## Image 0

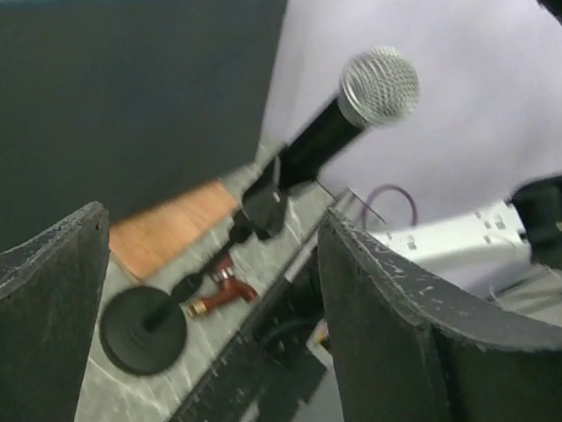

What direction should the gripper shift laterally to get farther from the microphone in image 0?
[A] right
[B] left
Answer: B
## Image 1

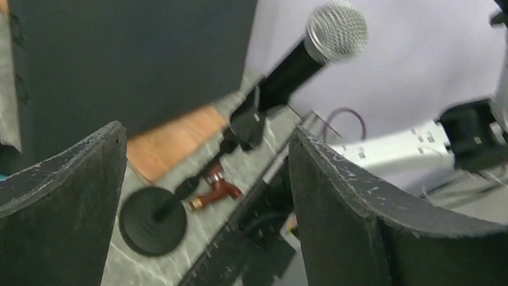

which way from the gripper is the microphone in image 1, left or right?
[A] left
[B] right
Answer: B
